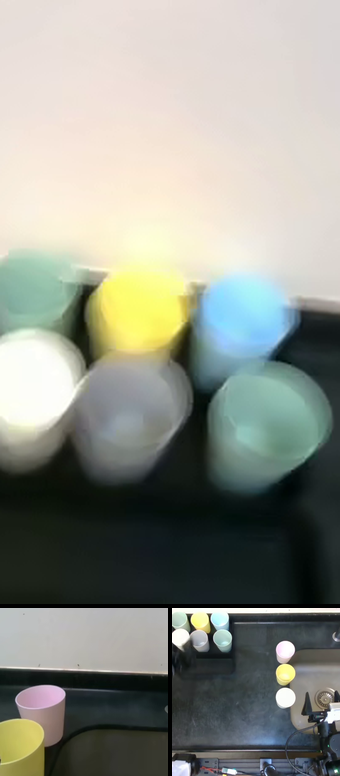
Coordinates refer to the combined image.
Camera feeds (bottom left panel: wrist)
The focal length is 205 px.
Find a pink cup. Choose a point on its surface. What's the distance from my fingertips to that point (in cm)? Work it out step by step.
Where the fingertips would meet: at (98, 757), depth ≈ 9.7 cm
Pink cup: at (42, 710), depth ≈ 29.5 cm
Forward = object depth - fingertip depth = 29.5 - 9.7 = 19.8 cm
Right of the fingertips ≈ -8.0 cm
Down from the fingertips ≈ 0.4 cm
Total distance = √(forward² + right² + down²) = √(19.8² + (-8.0)² + 0.4²) = 21.4 cm
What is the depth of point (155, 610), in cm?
44.4
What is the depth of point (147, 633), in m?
0.47
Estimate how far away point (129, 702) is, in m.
0.46
